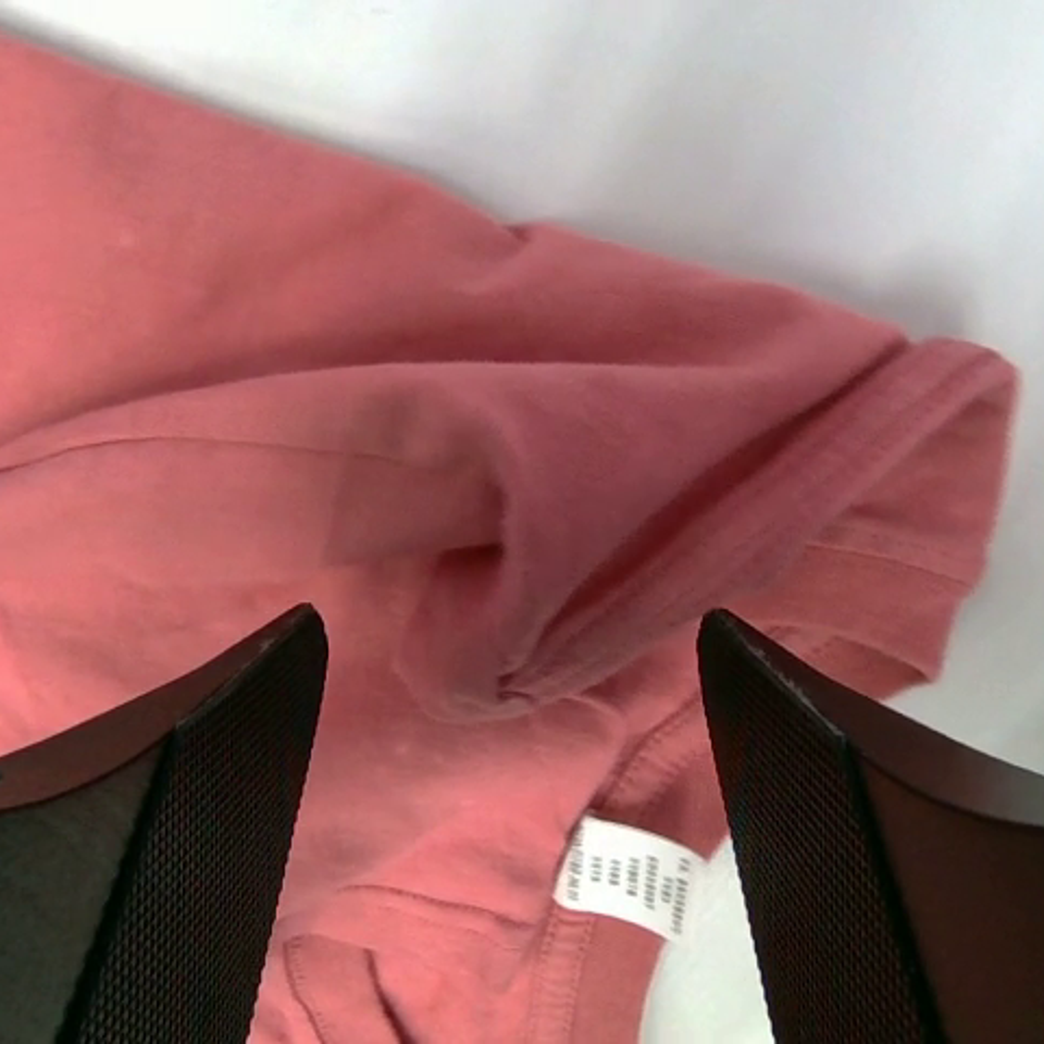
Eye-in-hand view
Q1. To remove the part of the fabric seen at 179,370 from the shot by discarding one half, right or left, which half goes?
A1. Left

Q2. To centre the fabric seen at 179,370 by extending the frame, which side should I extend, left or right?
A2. Left

